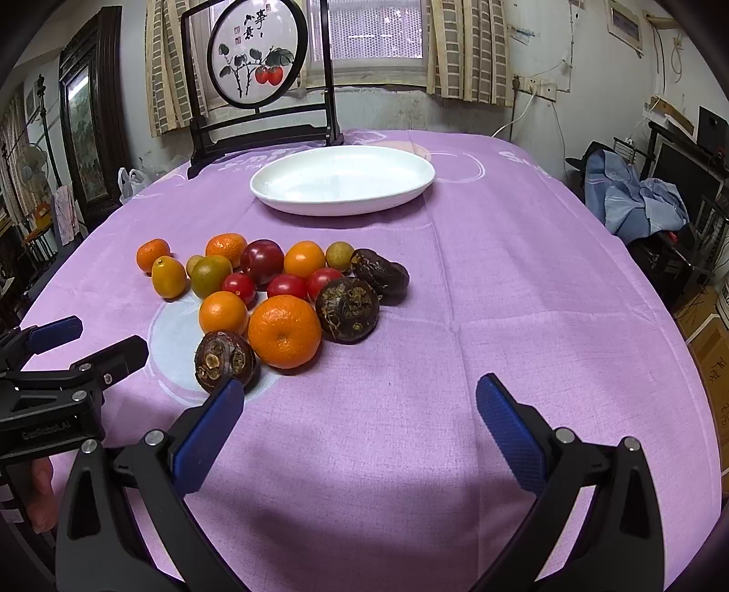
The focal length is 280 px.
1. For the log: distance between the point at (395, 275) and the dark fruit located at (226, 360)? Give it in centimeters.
12.4 cm
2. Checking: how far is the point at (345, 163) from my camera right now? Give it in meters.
0.431 m
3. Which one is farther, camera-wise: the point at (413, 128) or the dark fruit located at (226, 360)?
The point at (413, 128)
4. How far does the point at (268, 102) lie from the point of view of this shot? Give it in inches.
18.3 in
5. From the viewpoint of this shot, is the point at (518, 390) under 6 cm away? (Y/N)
N
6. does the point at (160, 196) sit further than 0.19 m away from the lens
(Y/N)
Y
